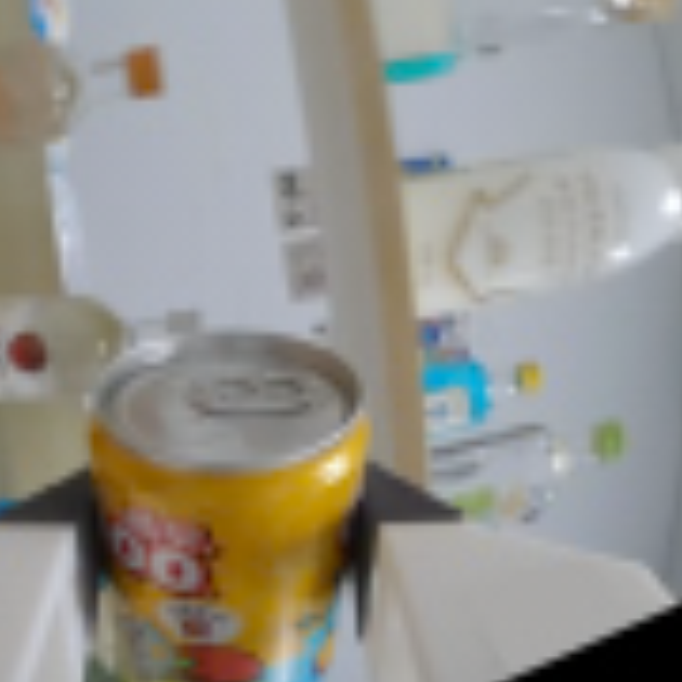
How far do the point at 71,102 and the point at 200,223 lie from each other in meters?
1.837

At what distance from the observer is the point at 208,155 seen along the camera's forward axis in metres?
1.939

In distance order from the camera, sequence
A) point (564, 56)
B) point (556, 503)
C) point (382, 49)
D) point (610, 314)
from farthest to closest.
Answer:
1. point (556, 503)
2. point (610, 314)
3. point (564, 56)
4. point (382, 49)

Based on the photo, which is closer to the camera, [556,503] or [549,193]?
[549,193]

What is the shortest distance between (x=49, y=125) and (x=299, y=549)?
0.171m

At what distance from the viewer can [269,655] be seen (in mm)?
118

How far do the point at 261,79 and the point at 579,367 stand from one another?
4.896ft

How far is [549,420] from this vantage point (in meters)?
2.331

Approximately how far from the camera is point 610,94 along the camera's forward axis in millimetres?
2093

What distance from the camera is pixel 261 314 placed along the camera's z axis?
2078 mm

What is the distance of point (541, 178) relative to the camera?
22.8 centimetres

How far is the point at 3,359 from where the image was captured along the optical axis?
0.695 ft

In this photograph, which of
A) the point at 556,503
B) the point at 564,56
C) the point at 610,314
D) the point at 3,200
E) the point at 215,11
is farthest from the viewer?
the point at 556,503

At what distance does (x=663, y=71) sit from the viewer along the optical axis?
2.108 m

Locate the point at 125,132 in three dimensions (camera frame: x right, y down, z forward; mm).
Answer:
(-663, -630, 1888)

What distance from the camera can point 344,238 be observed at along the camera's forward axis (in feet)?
0.883

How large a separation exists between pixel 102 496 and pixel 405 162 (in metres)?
2.027

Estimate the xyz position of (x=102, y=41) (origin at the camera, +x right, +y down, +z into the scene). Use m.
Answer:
(-0.736, -0.916, 1.807)

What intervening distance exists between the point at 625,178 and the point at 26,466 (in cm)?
28.8

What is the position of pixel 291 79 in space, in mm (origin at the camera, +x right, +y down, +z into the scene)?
(-140, -798, 1921)

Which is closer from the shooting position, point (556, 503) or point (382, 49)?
point (382, 49)

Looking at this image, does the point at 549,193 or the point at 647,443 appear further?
the point at 647,443

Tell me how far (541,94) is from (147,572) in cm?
223.4
